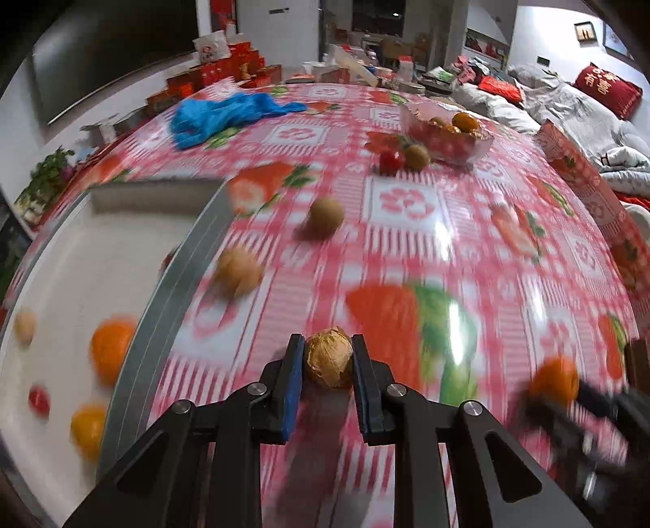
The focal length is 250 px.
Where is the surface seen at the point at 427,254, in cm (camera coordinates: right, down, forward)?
(7.1, -1.7, 16.9)

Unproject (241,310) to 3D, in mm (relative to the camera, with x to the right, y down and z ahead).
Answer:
(-51, 19, 141)

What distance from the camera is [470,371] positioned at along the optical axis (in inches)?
4.75

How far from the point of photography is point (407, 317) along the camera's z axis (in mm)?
141

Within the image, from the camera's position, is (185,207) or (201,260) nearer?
(201,260)

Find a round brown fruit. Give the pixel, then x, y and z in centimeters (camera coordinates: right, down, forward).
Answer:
[325, 217], at (-0.1, -4.0, 16.2)

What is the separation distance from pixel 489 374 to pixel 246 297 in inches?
6.09

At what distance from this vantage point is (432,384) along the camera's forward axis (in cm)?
11.7

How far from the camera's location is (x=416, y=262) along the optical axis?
0.539 feet

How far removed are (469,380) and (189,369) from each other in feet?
0.52

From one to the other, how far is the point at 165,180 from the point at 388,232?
187mm

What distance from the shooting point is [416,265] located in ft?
0.53

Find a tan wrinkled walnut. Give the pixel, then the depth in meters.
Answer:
(329, 366), 0.104 meters

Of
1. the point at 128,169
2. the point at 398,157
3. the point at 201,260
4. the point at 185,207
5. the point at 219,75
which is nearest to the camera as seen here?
the point at 201,260

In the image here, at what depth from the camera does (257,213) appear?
7.48 inches

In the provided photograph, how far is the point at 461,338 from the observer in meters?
0.13

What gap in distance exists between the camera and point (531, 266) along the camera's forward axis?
0.17 m

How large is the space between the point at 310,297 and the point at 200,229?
8.0 cm

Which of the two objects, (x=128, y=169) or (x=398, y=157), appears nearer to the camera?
(x=398, y=157)

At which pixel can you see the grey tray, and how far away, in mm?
(163, 293), 111 mm
